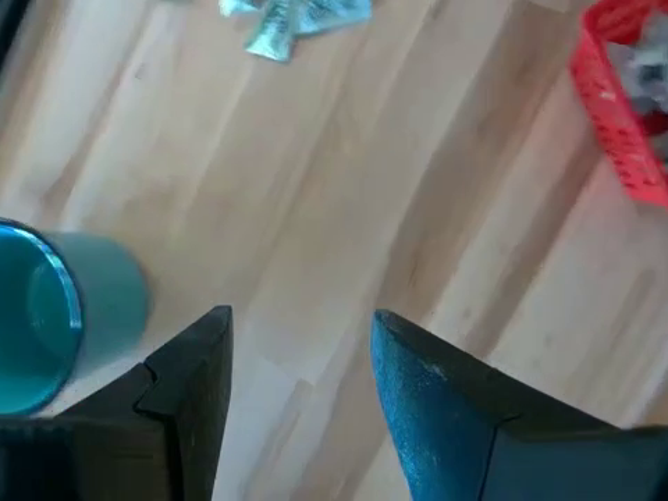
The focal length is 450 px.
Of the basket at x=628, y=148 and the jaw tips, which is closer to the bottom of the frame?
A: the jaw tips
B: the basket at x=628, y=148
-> A
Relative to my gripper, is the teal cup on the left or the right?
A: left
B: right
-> A
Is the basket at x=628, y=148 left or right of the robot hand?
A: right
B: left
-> A
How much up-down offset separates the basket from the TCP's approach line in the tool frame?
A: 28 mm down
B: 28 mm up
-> B
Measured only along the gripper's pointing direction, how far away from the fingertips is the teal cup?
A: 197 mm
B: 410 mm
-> A
